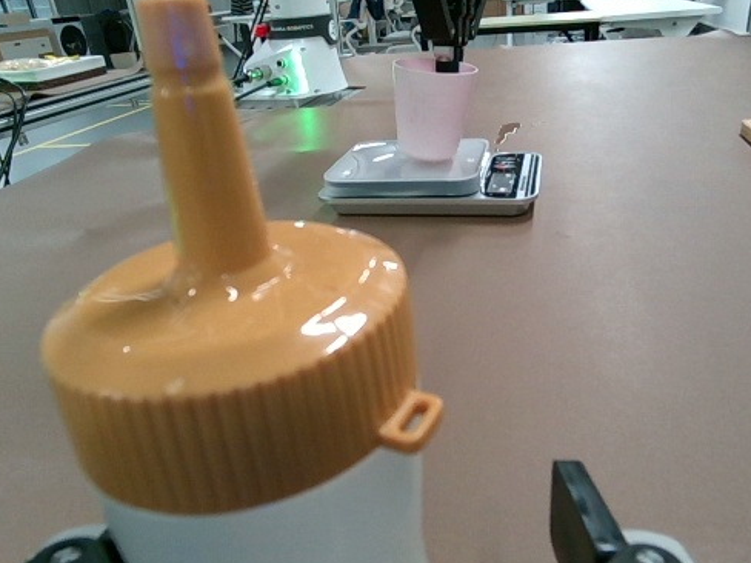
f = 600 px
Input: Bucketing x into two bins where bin 0 is the left half, which does the orange cap @ (x=231, y=366) fall in, column 1 or column 0?
Output: Column 0
Input: Which side of the cup, left or right from the camera's view, can a gripper come in from sideways with no risk of bumping the orange cap @ (x=231, y=366)?
Output: Right
Input: To bring the camera into contact with one of the cup or the orange cap @ (x=231, y=366), which needs less travel?
Output: The orange cap
Input: A laser rangefinder at the camera fires one pulse that strikes both the cup and the orange cap @ (x=231, y=366). Does the reflection off the cup come back later?
Output: Yes
Input: If this image loads line by line from the bottom up, which of the orange cap @ (x=231, y=366) or the cup appears on screen first?
Output: The orange cap
